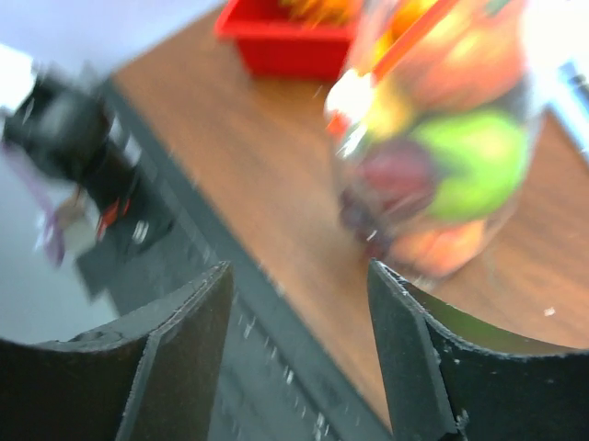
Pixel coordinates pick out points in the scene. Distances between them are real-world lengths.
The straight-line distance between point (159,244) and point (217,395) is 0.18 m.
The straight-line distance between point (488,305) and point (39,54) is 0.70 m.
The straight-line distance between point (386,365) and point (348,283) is 0.23 m.
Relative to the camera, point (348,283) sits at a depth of 0.34 m.
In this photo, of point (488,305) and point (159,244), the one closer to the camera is point (488,305).
